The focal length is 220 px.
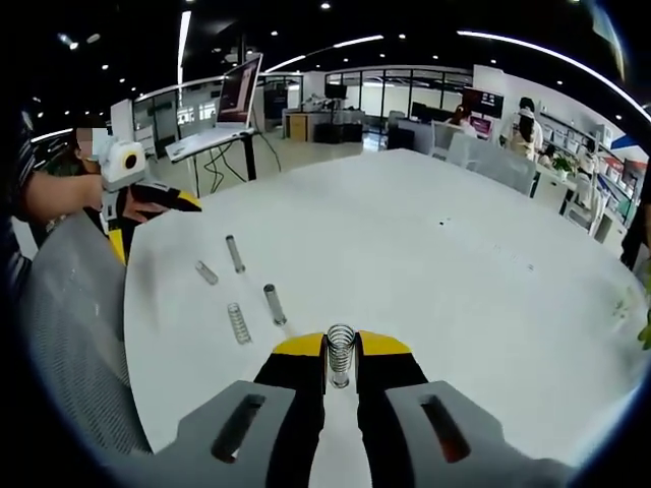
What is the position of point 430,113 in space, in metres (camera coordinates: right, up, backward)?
(2.144, 2.799, -3.805)

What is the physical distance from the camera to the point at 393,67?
399.3 cm

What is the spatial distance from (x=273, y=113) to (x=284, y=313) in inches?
227.81

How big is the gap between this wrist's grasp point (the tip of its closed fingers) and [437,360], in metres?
0.138

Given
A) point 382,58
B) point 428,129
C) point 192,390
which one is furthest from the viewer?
point 382,58

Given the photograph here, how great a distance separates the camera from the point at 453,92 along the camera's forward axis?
3.463 metres

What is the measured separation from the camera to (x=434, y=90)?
3757mm

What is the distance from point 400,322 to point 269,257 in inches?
8.36

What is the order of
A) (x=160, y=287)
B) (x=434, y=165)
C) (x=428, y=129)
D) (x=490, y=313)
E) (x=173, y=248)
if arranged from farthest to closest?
1. (x=428, y=129)
2. (x=434, y=165)
3. (x=173, y=248)
4. (x=160, y=287)
5. (x=490, y=313)

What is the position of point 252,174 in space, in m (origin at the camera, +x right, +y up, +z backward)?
(-0.346, 0.281, -0.847)

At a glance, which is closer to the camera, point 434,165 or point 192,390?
point 192,390

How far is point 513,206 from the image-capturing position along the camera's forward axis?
528 mm

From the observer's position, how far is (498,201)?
550 mm

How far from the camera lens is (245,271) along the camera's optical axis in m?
0.294

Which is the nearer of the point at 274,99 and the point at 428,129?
the point at 428,129

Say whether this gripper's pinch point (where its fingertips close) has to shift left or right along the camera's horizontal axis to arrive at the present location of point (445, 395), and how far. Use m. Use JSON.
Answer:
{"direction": "right", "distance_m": 0.030}

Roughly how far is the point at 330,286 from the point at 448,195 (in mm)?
466

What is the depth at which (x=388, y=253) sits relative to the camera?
332mm

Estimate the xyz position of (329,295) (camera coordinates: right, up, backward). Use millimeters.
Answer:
(-6, -69, -264)

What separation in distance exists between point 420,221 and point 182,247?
0.478m

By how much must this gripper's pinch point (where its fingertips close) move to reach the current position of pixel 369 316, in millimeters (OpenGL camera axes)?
(38, -27, -111)

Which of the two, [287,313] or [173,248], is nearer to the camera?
[287,313]

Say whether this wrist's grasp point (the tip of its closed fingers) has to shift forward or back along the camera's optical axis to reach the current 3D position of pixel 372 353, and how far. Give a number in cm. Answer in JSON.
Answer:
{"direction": "back", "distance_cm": 4.0}

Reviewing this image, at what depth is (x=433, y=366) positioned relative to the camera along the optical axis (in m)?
0.178

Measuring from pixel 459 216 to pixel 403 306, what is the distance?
0.322 m

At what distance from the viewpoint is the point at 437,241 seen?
1.186 ft

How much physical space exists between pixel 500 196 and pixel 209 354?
88.3cm
